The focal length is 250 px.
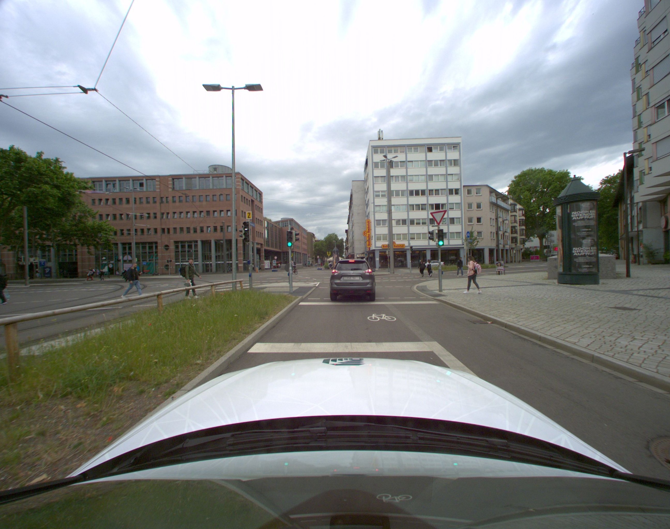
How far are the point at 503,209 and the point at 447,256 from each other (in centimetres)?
1720

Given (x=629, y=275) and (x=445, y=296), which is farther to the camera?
(x=629, y=275)

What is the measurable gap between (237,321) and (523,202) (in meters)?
92.4

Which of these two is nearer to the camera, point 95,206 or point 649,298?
point 649,298

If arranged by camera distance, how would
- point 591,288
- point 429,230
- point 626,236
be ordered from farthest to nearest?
point 429,230 → point 626,236 → point 591,288

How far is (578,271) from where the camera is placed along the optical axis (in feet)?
40.1

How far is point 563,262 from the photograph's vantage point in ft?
42.1

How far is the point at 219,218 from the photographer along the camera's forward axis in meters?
50.7

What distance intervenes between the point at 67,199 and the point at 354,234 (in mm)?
49201

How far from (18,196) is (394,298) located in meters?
41.4

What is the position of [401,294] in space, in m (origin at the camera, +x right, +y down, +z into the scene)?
(2.95, 1.49, 12.03)

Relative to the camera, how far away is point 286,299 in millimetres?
9271

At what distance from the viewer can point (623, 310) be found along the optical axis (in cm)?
699

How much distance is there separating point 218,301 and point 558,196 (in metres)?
16.3

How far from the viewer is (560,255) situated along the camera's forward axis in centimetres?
1296

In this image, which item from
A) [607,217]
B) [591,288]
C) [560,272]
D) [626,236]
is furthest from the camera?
[607,217]

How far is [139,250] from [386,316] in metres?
61.4

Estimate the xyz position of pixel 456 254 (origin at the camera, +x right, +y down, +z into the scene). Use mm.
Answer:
(25066, -1908, 53810)

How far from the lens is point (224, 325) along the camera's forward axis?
533 cm

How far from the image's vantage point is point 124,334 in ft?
12.1

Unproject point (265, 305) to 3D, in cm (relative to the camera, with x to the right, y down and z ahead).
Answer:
(-225, 127, 761)

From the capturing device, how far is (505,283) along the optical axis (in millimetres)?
14261

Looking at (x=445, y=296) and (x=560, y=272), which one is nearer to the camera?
(x=445, y=296)
